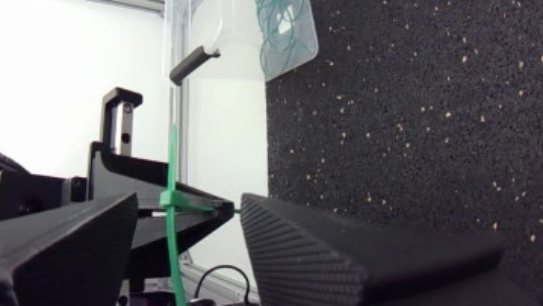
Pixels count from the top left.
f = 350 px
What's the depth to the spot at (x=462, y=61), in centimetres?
The camera is 31 cm from the spot at (x=462, y=61).
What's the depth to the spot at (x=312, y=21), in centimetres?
The camera is 49 cm from the spot at (x=312, y=21).
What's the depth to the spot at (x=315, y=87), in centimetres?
The camera is 49 cm from the spot at (x=315, y=87).
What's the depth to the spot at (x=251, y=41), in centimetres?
The camera is 41 cm from the spot at (x=251, y=41).
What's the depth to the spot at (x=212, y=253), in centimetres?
The camera is 72 cm from the spot at (x=212, y=253).
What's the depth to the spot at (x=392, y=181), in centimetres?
The camera is 38 cm from the spot at (x=392, y=181).
